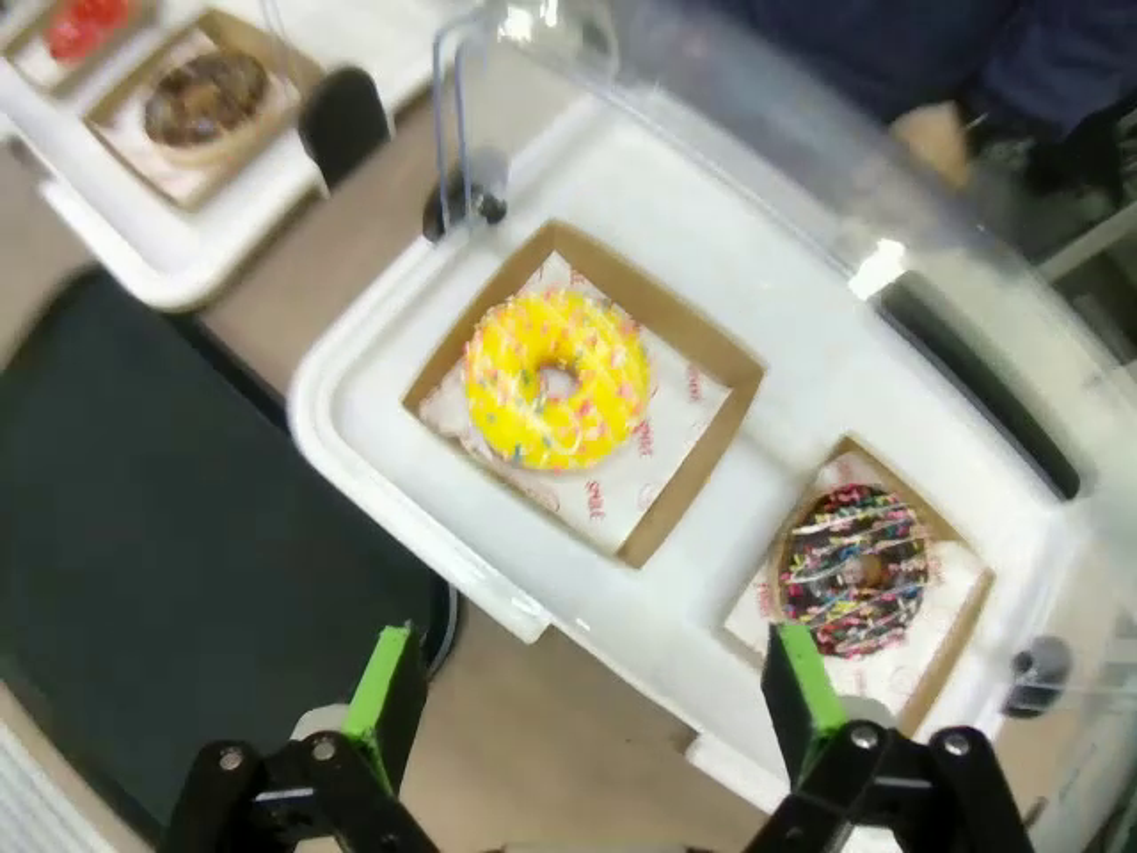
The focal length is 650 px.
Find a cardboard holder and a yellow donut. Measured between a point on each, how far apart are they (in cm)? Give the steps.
Cardboard holder: pixel (649, 302), depth ≈ 33.3 cm
Yellow donut: pixel (562, 329), depth ≈ 32.5 cm
Offset across the image ≈ 4.9 cm
Depth offset = 33.3 − 32.5 = 0.8 cm
Total distance = √(offset across the image² + depth offset²) = √(4.9² + 0.8²) = 5.0 cm
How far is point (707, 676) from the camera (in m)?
0.300
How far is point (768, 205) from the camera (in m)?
0.354
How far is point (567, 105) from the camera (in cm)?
37.2
